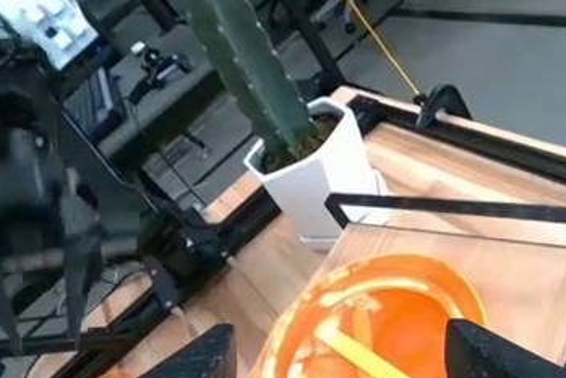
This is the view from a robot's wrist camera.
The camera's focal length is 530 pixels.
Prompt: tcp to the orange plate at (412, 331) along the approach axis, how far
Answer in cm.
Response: Approximately 19.9 cm.

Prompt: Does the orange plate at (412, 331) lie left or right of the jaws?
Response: It's right for the orange plate at (412, 331).

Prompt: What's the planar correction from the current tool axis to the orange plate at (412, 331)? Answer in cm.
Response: Shift 6.5 cm right and 10.7 cm down.

